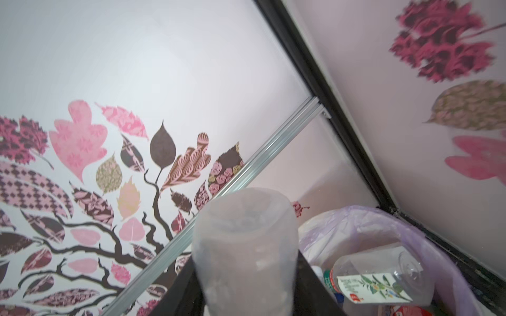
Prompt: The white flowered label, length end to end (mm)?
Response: About 106 millimeters.

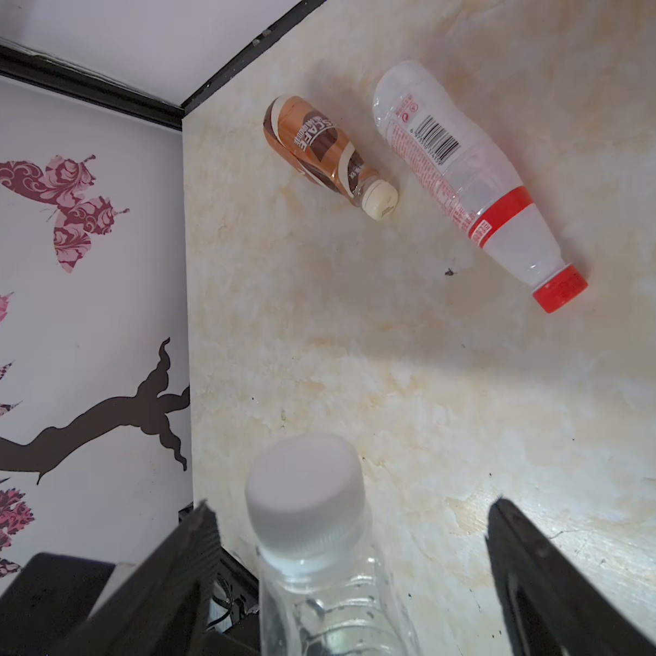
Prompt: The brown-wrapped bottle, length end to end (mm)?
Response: About 164 millimeters.

